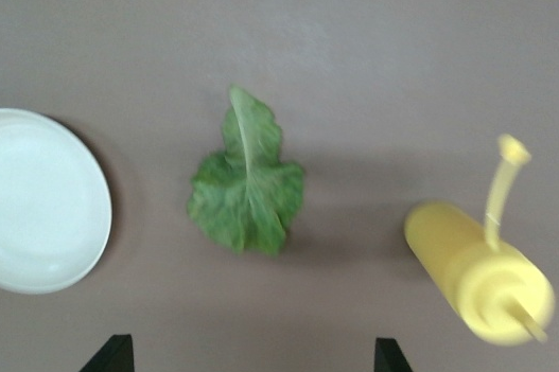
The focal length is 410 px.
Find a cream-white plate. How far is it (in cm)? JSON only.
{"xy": [29, 208], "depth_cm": 45.0}
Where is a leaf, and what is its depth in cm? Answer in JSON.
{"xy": [245, 201], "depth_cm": 42.5}
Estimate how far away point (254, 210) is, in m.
0.426
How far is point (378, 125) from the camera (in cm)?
41.3
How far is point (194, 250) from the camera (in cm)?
45.6
